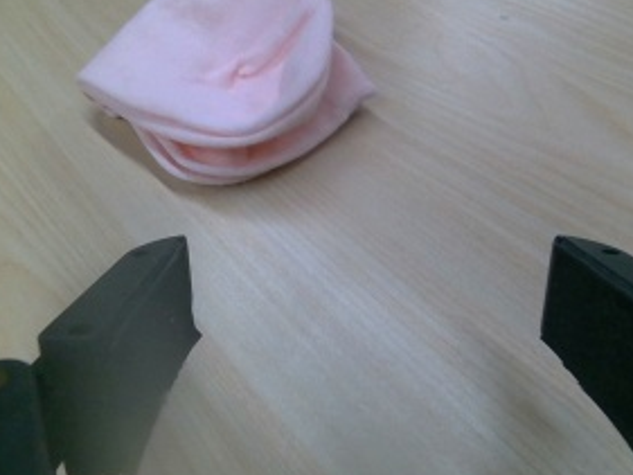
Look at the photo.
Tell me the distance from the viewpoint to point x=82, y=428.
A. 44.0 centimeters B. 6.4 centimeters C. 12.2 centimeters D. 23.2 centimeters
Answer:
B
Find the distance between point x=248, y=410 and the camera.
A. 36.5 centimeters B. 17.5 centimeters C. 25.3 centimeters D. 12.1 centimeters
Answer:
D
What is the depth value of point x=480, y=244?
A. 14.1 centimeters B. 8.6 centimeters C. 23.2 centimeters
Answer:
A
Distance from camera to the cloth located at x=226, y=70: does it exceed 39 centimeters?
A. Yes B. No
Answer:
B
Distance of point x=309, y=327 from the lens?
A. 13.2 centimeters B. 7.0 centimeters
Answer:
A
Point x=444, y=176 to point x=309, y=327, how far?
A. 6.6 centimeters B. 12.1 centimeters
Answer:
A
